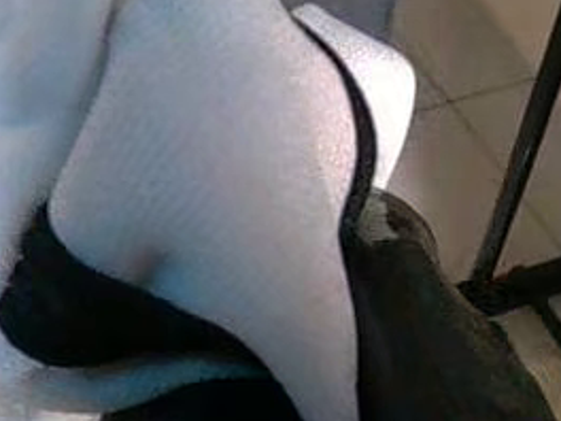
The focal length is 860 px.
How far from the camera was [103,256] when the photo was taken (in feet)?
0.203

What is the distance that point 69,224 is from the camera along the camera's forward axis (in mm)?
63

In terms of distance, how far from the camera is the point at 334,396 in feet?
0.203

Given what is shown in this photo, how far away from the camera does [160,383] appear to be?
0.062m

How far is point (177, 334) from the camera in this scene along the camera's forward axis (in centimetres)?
6.1

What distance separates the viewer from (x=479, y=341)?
0.066 metres

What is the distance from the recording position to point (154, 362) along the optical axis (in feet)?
0.203
